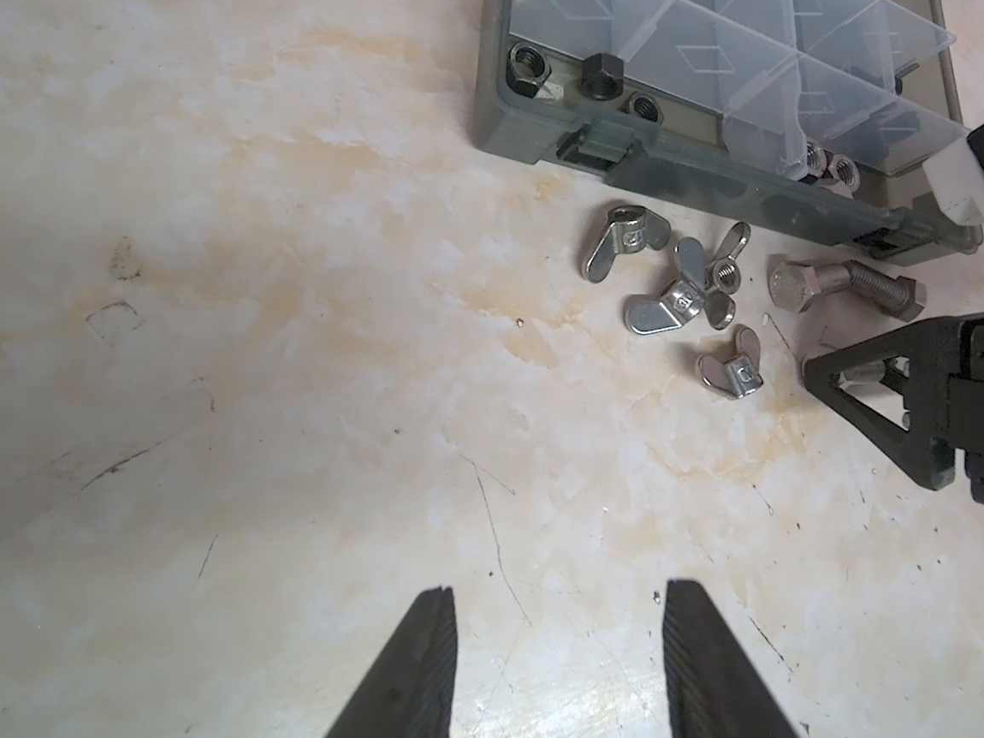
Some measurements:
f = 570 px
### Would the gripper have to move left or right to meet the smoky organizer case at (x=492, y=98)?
I'd say left.

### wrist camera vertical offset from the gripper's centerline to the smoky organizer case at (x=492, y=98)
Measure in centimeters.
5.4 cm up relative to the gripper axis.

